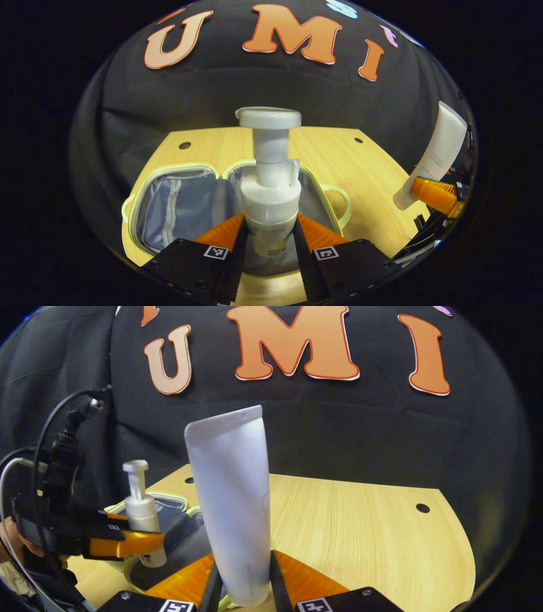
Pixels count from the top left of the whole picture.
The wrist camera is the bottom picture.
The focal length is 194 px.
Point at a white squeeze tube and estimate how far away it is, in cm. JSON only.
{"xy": [233, 498], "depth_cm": 8.4}
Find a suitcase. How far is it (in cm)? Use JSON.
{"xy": [169, 529], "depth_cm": 39.6}
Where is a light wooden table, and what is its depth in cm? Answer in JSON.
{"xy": [367, 535], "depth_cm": 37.1}
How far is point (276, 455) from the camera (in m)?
0.660
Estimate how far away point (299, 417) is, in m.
0.546
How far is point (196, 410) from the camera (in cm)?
68.2
